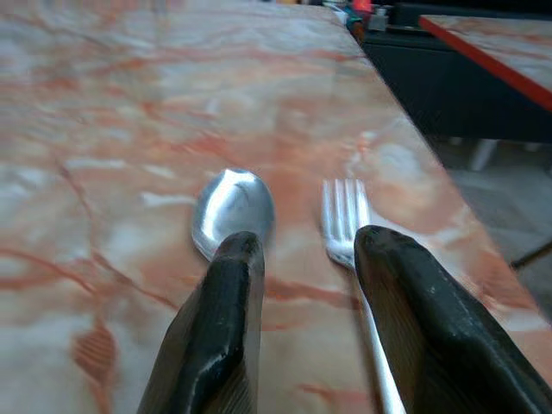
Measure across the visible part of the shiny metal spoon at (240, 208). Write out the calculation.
Actual size ≈ 4.1 cm
Edges: (193, 222), (271, 199)
Size in pixels = √((271 - 193)² + (222 - 199)²) = 81 px
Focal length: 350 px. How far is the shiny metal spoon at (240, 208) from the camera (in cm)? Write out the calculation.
Distance from the camera = focal length × actual size / size in pixels = 350 × 4.1 / 81 = 17.7 cm
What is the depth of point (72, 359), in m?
0.126
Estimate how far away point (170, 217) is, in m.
0.187
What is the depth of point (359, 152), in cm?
25.2
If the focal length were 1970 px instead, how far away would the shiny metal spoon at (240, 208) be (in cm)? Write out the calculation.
Distance from the camera = focal length × actual size / size in pixels = 1970 × 4.1 / 81 = 99.7 cm
